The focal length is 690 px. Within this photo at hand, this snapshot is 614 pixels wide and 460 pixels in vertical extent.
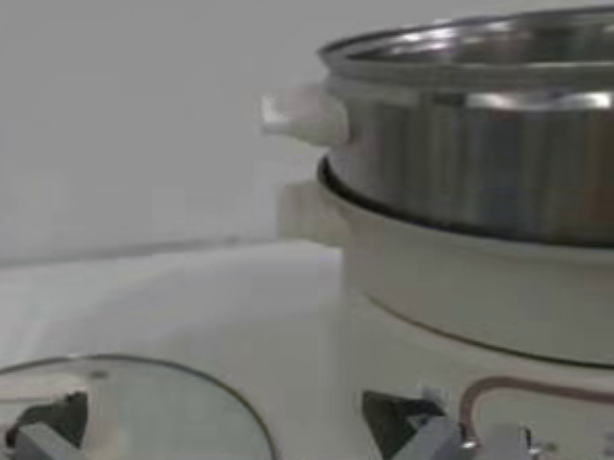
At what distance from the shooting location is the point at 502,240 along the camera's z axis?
1.001 ft

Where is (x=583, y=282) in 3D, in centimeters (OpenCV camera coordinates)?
(11.1, 2.1, 30.1)

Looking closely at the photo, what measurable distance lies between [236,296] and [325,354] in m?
0.13

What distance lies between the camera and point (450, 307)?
0.34m

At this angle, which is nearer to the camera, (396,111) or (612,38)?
(396,111)

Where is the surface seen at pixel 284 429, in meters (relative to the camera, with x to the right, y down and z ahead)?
(-0.016, 0.125, 0.430)

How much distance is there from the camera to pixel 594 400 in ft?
1.05

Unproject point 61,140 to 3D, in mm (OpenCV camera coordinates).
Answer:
(-252, -92, 674)

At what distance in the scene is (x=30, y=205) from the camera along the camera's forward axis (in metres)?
0.69

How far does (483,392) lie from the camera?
338 millimetres

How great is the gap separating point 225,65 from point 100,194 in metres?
0.18

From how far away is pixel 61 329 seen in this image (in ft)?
1.84

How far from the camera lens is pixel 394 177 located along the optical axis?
337 millimetres

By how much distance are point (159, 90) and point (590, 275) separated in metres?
0.48

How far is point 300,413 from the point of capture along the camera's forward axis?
0.45m

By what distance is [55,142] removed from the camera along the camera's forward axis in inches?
26.51

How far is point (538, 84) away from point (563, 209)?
51 mm

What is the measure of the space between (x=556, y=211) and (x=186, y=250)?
1.599 ft

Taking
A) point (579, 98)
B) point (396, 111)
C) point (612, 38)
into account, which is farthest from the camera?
point (612, 38)

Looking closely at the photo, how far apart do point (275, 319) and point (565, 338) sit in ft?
0.95

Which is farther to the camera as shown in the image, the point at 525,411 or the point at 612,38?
the point at 612,38

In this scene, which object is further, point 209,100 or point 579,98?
point 209,100

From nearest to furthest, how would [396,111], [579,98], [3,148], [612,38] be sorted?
1. [579,98]
2. [396,111]
3. [612,38]
4. [3,148]
